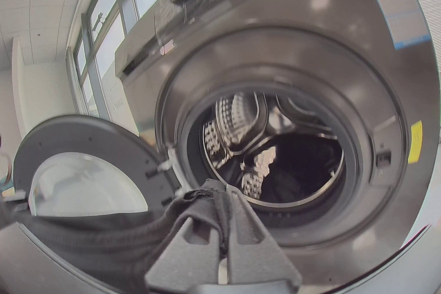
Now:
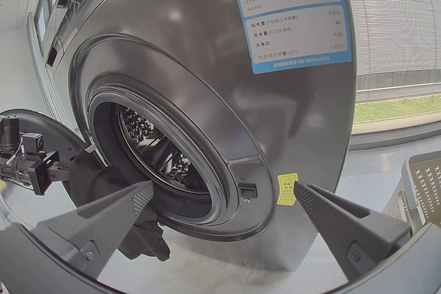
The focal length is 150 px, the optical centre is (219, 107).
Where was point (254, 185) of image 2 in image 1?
[389, 151]
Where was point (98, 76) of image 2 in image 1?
[223, 70]
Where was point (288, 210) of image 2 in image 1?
[411, 170]
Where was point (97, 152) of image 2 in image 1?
[174, 168]
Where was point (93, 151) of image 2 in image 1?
[170, 167]
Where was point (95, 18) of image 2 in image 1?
[242, 9]
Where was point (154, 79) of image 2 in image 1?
[315, 61]
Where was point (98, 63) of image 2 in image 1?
[230, 55]
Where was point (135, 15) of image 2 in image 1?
[303, 7]
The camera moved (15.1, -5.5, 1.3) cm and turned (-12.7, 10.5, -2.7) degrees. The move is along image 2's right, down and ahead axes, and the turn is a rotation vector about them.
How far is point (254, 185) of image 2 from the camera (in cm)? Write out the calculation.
In image 1: (389, 151)
Lens distortion: too large to triangulate
Depth: about 15.6 cm
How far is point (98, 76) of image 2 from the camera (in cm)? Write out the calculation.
In image 1: (223, 70)
Lens distortion: too large to triangulate
Depth: about 18.3 cm
